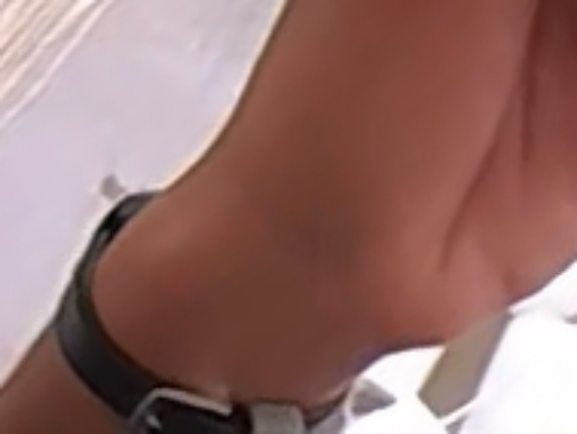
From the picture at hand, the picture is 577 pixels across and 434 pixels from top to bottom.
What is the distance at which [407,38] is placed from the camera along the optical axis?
0.847 ft

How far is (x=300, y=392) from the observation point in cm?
31.4

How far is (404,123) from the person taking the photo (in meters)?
0.267

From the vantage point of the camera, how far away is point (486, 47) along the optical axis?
261 mm

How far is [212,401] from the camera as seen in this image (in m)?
0.313

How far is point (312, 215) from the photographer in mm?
280

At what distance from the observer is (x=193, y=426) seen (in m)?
0.316

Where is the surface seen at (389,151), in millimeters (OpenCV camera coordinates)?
(16, -10, 270)

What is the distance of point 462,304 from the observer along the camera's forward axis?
0.293 m

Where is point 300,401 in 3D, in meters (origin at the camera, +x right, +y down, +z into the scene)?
(0.002, 0.034, 0.315)

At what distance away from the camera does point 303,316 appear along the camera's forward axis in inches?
11.43

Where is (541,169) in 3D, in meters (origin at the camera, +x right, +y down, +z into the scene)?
(0.043, -0.008, 0.289)
